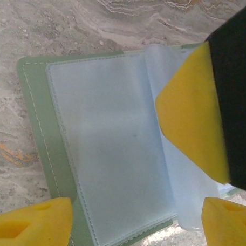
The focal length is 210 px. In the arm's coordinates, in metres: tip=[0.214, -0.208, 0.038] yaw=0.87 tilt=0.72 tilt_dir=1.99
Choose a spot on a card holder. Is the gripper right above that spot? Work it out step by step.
Card holder: at (110, 156)
Spot straight below the gripper: (122, 202)
Error right in the picture ≈ -0.007 m
Error up in the picture ≈ 0.024 m
Picture right, in the arm's axes = (cos(yaw), sin(yaw)) = (cos(0.87), sin(0.87)) = (0.645, 0.764)
Picture up, in the arm's axes = (-sin(yaw), cos(yaw)) = (-0.764, 0.645)
Move = error right × picture right + error up × picture up = -0.007 × (0.645, 0.764) + 0.024 × (-0.764, 0.645) = (-0.023, 0.010) m
New position = tip + move = (0.214, -0.208) + (-0.023, 0.010) = (0.191, -0.198) m
Length of the move = √((-0.023)² + 0.010²) = 0.025 m
Lined up (within 0.02 m)? 0.025 ≥ 0.02, so no
